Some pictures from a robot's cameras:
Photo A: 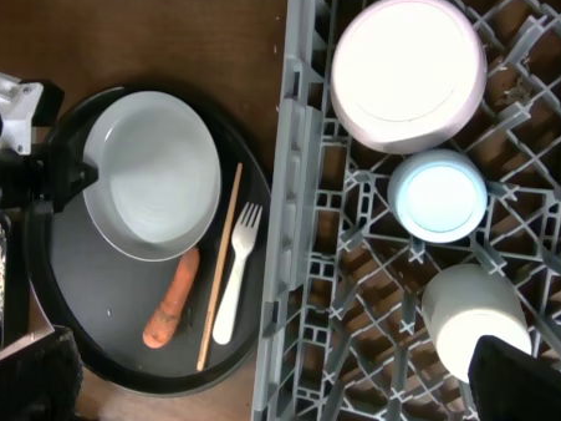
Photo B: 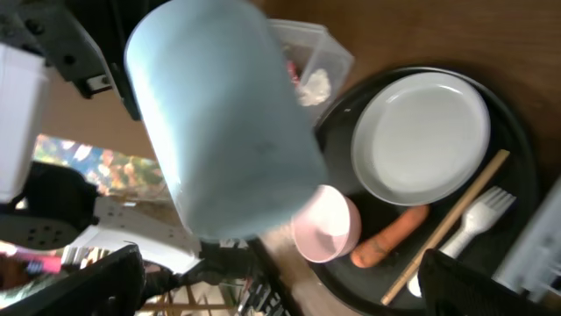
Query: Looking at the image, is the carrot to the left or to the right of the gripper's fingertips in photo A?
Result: left
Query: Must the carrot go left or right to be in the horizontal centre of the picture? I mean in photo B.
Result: left
